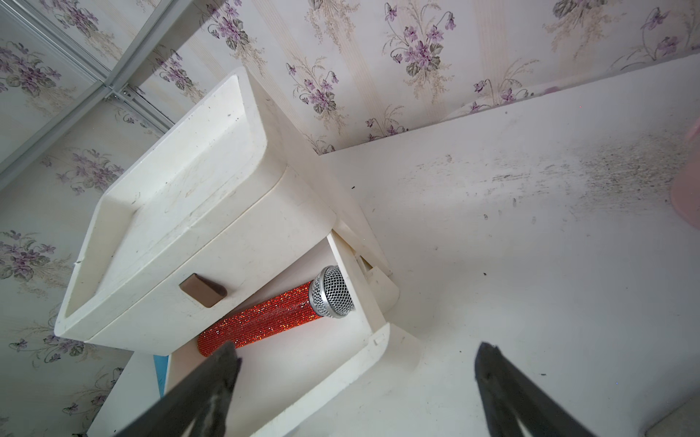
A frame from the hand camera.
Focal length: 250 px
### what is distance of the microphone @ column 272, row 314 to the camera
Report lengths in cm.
27.6 cm

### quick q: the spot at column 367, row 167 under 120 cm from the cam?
yes

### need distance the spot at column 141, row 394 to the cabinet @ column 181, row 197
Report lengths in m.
0.515 m

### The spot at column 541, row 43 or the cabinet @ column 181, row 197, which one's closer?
the cabinet @ column 181, row 197

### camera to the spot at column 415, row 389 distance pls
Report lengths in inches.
11.0 in

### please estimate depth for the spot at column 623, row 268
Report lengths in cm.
24.4 cm

